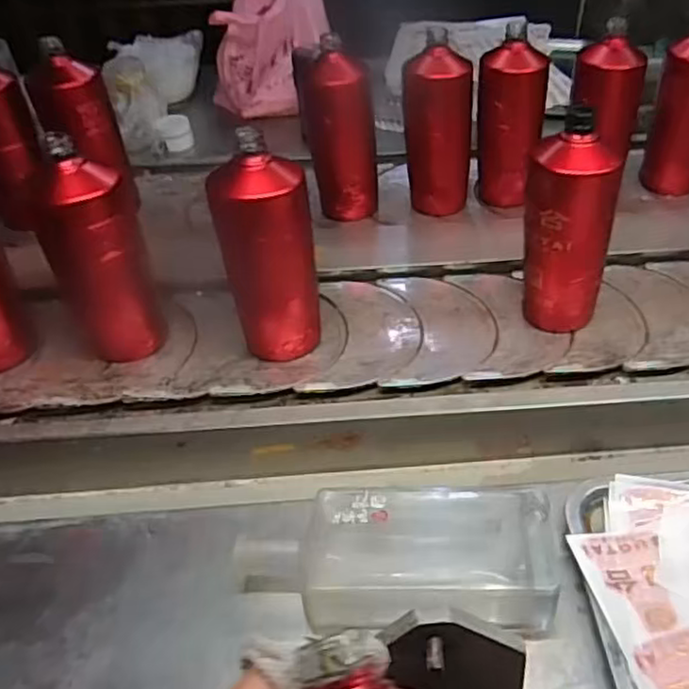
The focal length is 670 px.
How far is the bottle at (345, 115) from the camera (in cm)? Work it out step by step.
Endpoints: (329, 32), (354, 221)
Real size ≈ 23.1 cm
Apparent size = √((354 − 329)² + (221 − 32)²) = 191 px
Depth = focal length × real size ÷ apparent size = 670 × 23.1 ÷ 191 = 81.0 cm
